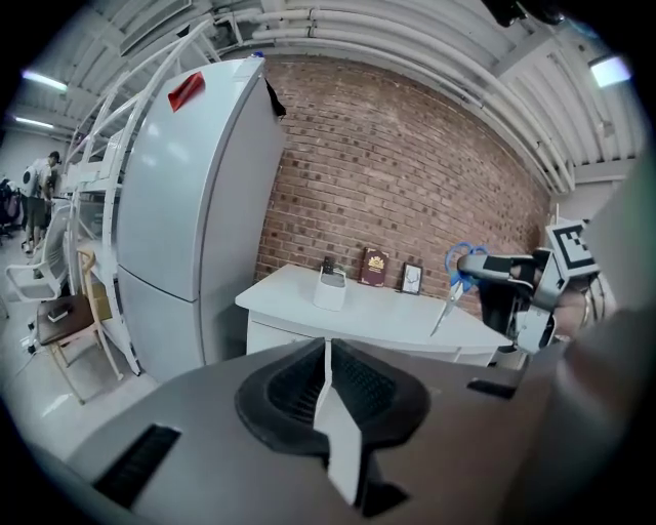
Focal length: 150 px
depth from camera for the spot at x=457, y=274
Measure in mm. 190
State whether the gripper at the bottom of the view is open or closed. The gripper is closed, with its black fingers together around a thin pale strip.
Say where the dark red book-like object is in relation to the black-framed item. The dark red book-like object is next to the black-framed item, on its left.
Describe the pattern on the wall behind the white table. Reddish-brown brickwork
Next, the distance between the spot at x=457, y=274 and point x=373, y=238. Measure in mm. 810
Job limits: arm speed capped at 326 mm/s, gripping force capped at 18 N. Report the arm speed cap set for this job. 326 mm/s
